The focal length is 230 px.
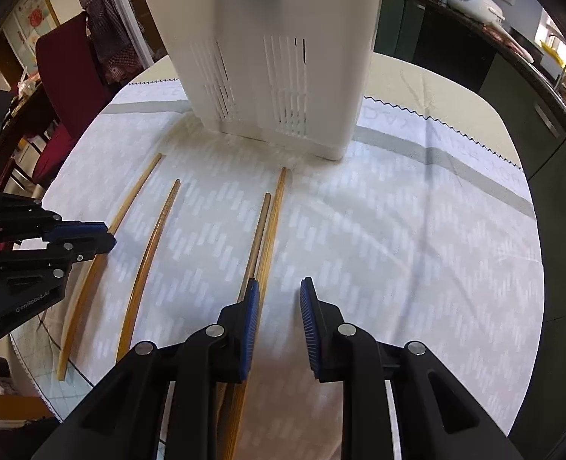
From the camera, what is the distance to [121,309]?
133 millimetres

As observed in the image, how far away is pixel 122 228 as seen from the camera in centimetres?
16.0

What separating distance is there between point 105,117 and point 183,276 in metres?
0.30

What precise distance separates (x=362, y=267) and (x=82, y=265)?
0.749 ft

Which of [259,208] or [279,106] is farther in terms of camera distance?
[259,208]

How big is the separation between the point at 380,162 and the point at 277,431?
203mm

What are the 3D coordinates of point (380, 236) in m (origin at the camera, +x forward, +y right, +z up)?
(0.144, 0.065, -0.004)

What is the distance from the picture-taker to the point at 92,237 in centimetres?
12.9

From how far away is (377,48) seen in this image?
114.1 centimetres

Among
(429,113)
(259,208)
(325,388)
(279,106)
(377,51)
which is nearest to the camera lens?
(325,388)

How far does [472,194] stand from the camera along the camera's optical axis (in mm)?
153

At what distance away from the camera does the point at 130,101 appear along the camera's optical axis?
243 mm

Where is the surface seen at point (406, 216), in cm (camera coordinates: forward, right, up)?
(14.9, 8.8, 1.0)

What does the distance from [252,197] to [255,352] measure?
0.10 m

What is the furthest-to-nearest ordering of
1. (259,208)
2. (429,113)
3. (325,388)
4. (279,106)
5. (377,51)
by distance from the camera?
(377,51)
(429,113)
(259,208)
(279,106)
(325,388)

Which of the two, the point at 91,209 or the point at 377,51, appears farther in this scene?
the point at 377,51

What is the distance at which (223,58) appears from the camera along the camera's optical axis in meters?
0.11

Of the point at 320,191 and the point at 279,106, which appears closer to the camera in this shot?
the point at 279,106

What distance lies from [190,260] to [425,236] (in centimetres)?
16.3

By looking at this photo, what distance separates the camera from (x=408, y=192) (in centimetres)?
15.6

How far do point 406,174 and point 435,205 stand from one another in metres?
0.03

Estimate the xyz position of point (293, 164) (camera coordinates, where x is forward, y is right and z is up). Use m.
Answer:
(0.171, 0.008, 0.049)

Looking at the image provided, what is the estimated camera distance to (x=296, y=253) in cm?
14.4
